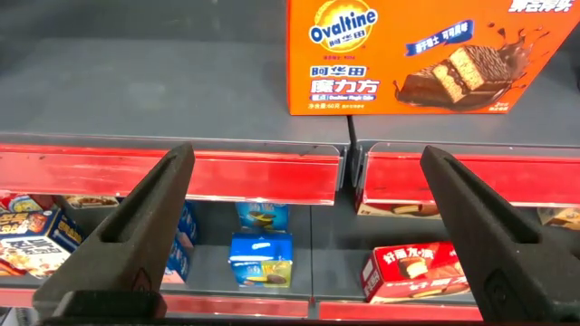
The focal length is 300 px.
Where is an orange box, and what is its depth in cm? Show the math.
Position in the image: (421, 57)
Opposite edges: (287, 57), (549, 57)
Span in pixels = 549 - 287 = 262 px
Physical span ~ 17.2 cm
Distance = focal length * physical span / span in pixels = 300 * 17.2 / 262 = 19.7 cm
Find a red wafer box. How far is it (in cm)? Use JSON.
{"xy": [411, 272], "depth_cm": 45.7}
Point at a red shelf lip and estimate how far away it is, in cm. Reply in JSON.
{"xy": [283, 177], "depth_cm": 21.9}
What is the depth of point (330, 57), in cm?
19.3
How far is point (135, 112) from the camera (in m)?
0.234
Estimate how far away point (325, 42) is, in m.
0.185
